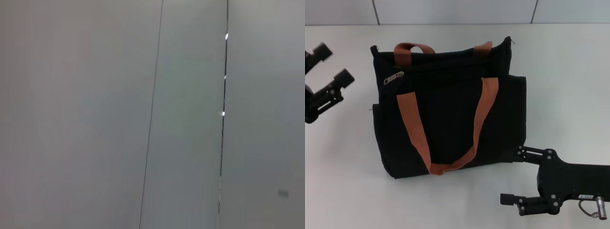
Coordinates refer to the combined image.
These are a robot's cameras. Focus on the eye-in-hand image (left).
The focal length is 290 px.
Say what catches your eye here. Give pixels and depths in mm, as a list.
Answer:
- wall panels (96, 115): 572 mm

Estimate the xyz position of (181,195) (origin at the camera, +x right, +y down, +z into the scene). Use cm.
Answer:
(8.7, 21.9, 79.7)

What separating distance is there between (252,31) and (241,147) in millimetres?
419

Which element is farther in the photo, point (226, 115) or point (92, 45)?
point (226, 115)

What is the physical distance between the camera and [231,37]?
3.589 feet

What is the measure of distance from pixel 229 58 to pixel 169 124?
449mm

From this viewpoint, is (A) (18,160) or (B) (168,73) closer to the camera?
(A) (18,160)

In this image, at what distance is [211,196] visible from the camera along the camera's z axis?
940 mm

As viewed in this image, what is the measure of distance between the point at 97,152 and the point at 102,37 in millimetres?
234

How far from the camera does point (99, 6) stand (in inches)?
23.11

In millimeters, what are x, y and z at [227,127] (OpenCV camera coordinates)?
(274, 40, 1018)

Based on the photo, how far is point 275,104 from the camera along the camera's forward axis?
3.074 feet

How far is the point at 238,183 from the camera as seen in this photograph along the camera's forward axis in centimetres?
95.0

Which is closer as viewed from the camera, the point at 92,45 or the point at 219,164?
the point at 92,45

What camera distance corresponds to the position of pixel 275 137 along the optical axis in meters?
0.91

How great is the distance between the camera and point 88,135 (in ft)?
1.81

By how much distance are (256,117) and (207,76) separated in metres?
0.21

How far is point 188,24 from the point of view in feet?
2.97
